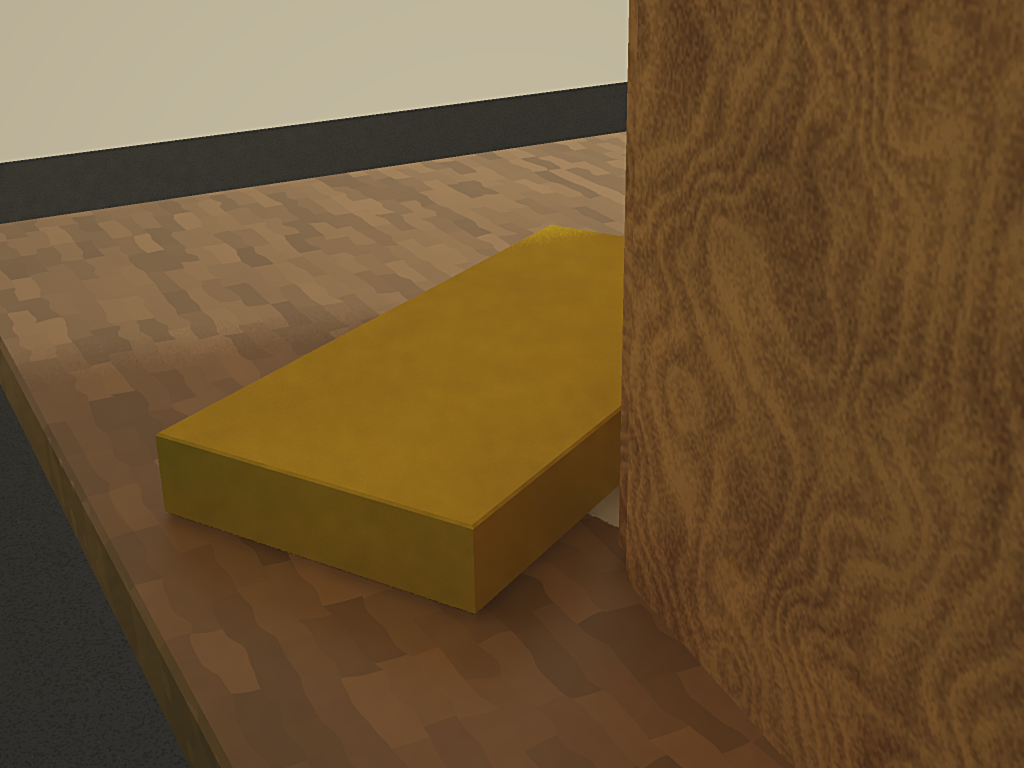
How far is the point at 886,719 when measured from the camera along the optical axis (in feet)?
0.93

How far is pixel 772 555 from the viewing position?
318 mm

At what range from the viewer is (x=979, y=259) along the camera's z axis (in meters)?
0.23

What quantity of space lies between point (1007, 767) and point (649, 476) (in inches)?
5.65

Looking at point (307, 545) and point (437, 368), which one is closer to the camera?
point (307, 545)

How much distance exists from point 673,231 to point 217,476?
16.8 centimetres

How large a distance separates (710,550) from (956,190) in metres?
0.14

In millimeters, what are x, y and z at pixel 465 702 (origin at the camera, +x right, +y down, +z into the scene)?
(-12, 81, 350)

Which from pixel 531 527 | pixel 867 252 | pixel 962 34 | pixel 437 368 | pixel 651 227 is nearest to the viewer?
pixel 962 34

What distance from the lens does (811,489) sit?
297mm

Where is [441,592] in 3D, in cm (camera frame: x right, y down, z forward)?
(-2.0, 5.9, 38.9)

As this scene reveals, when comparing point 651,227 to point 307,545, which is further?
point 307,545

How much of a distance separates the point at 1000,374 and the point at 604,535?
206mm

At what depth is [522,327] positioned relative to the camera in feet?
1.67

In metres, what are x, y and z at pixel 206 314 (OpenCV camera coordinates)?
(-0.135, -0.031, 0.607)

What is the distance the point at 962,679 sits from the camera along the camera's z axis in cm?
25.7

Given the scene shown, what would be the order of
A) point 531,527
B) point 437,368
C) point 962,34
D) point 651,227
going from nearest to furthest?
point 962,34
point 651,227
point 531,527
point 437,368

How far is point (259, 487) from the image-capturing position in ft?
1.36

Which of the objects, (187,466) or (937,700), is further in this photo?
(187,466)

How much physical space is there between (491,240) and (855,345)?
17.25 inches

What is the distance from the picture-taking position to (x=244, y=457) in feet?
1.36

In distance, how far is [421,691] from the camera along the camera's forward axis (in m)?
0.35

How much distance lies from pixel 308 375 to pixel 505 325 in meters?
0.08
